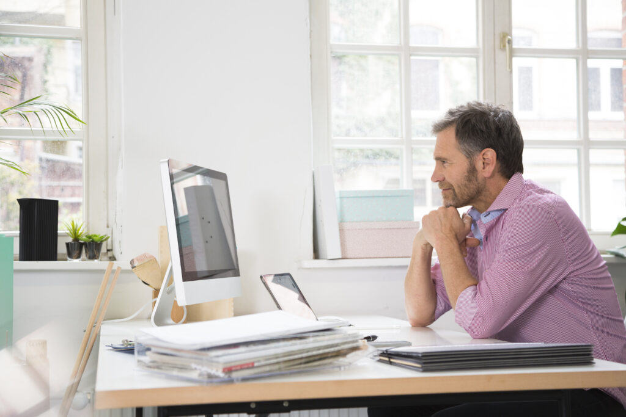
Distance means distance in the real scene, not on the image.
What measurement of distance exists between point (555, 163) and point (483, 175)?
1173 millimetres

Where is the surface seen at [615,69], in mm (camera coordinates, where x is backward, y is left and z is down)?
(-2867, -1444, -661)

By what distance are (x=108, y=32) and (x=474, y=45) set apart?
162 centimetres

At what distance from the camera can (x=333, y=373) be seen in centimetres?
98

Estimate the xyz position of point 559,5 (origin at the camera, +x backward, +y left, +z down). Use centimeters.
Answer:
(-284, -116, -96)

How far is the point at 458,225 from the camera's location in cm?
179

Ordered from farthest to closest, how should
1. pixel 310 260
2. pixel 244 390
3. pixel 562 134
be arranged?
pixel 562 134 > pixel 310 260 > pixel 244 390

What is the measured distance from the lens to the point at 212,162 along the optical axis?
2.30 m

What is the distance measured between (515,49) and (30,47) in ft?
6.92

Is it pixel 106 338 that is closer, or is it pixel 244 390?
pixel 244 390

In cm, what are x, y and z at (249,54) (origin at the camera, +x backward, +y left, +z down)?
(-236, 25, -61)

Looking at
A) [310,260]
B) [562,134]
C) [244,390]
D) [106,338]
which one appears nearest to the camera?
[244,390]

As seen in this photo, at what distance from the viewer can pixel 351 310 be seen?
239 cm

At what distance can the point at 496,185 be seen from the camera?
1.82m

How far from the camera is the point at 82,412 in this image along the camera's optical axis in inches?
85.7

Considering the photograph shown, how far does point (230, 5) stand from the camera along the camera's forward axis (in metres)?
2.35

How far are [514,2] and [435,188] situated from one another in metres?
0.96

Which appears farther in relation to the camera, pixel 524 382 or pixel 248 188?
pixel 248 188

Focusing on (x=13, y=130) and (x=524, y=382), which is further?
(x=13, y=130)

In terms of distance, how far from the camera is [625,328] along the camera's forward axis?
159cm

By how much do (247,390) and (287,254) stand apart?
1472mm

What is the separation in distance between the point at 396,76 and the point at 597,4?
3.47ft

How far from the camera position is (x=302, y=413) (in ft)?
7.79
